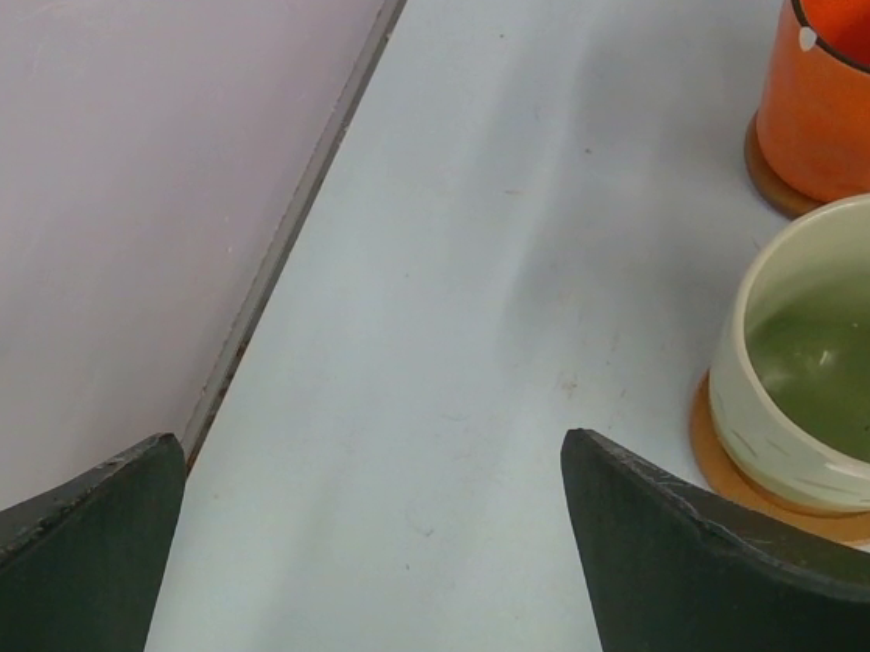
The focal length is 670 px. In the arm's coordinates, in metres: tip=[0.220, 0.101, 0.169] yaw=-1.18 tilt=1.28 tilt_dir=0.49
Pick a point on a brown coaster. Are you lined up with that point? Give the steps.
Brown coaster: pixel (855, 529)
Going straight down, the gripper lands at: (494, 543)
Offset right in the picture ≈ 0.134 m
Offset up in the picture ≈ -0.002 m
Picture right, in the arm's axes = (cos(yaw), sin(yaw)) = (cos(-1.18), sin(-1.18)) = (0.381, -0.925)
Picture up, in the arm's axes = (-sin(yaw), cos(yaw)) = (0.925, 0.381)
Move = offset right · picture right + offset up · picture up = 0.134 · (0.381, -0.925) + (-0.002) · (0.925, 0.381) = (0.049, -0.125) m
Target = tip + move = (0.220, 0.101) + (0.049, -0.125) = (0.269, -0.024) m
Distance to move = √(0.049² + (-0.125)²) = 0.134 m
Lined up (within 0.02 m)? 0.134 ≥ 0.02, so no
